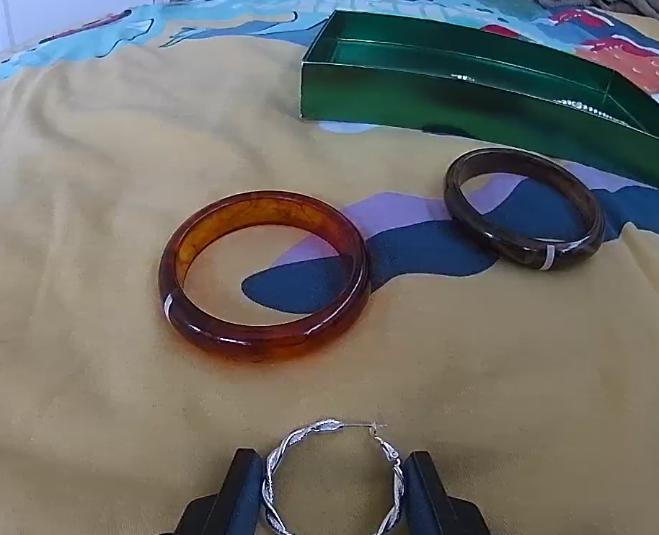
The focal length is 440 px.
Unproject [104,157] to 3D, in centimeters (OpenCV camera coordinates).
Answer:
(-12.4, -6.6, 22.1)

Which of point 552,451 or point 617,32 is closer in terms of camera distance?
point 552,451

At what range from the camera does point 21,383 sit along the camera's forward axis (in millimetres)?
116

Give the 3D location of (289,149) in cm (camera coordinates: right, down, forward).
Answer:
(-2.0, -6.1, 22.1)

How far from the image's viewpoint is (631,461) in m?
0.103

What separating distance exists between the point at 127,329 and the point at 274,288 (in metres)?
0.053

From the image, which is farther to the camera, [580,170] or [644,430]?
[580,170]

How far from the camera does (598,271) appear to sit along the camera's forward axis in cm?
16.3

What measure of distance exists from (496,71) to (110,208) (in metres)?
0.370

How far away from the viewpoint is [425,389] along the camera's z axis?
124 millimetres

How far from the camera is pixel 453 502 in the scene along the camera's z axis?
86mm

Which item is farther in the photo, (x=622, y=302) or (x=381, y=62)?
(x=381, y=62)

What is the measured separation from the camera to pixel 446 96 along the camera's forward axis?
23.0cm

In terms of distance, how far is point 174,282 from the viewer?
143 mm

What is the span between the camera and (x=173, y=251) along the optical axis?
0.154 m

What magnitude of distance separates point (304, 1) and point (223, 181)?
1.906 feet

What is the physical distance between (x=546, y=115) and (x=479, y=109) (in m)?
0.041
